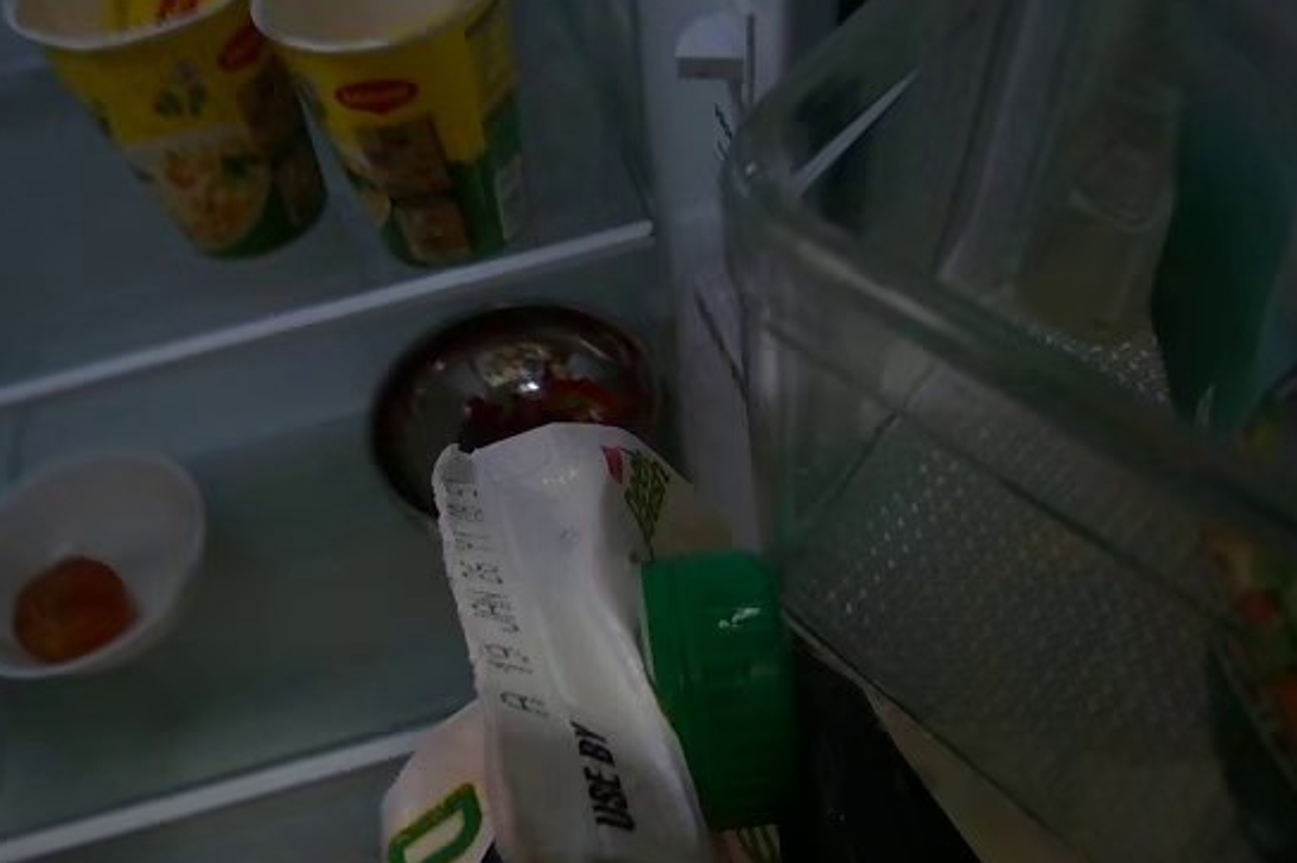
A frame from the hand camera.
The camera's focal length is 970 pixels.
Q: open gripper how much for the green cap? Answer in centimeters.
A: 1.1cm
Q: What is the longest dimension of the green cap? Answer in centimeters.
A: 2.4cm
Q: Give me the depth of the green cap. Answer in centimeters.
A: 8.0cm
